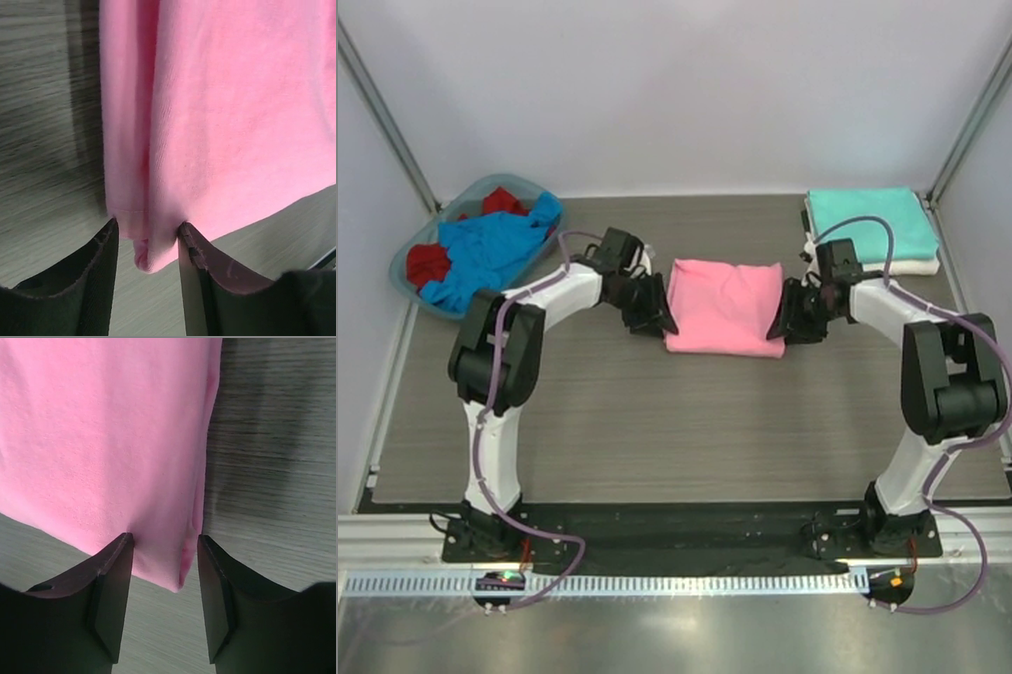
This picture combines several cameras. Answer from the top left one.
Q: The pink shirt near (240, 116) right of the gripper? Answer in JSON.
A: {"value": true}
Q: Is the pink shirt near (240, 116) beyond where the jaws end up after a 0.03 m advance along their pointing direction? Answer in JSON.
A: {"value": true}
